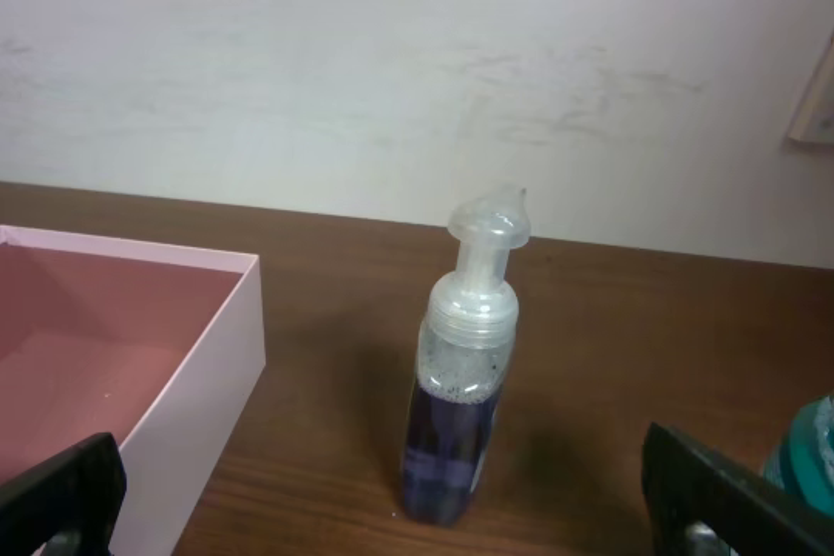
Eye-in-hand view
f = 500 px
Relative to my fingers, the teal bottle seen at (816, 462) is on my right.
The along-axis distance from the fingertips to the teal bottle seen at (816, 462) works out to 0.05m.
